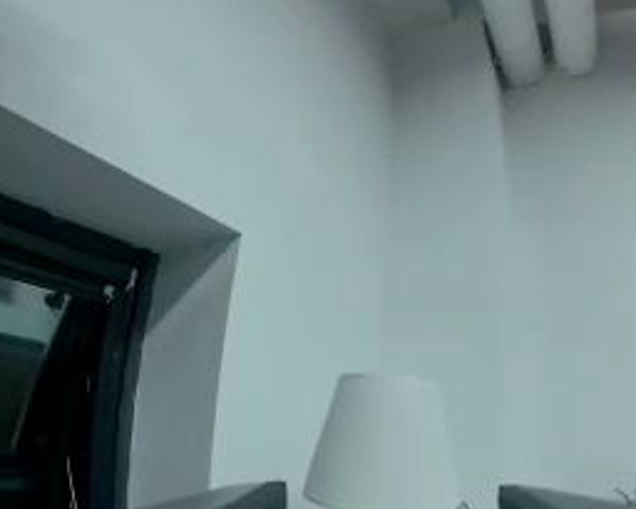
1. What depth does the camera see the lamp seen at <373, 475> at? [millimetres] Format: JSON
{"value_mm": 373}
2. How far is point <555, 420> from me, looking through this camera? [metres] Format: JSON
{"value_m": 0.853}
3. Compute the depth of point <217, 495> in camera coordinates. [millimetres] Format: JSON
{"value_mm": 82}
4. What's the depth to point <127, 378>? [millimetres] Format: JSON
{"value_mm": 751}
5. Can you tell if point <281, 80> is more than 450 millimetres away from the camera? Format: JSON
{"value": true}
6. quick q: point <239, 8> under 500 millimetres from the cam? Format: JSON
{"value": false}
